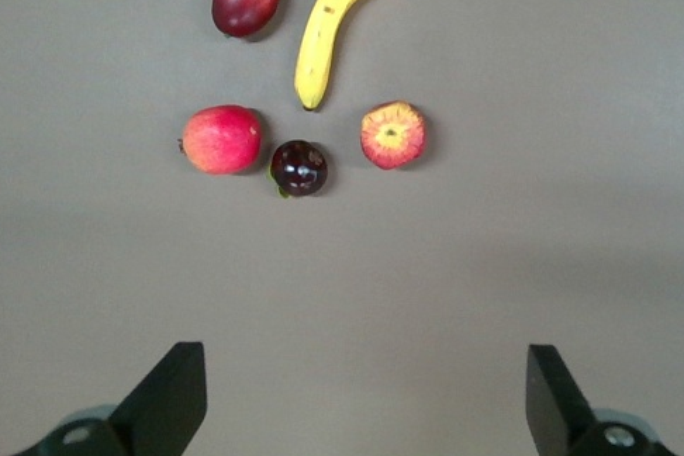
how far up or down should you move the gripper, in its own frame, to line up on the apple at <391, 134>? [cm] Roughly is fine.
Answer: It's 6 cm up.
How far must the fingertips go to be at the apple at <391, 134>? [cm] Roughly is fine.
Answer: Something like 39 cm.
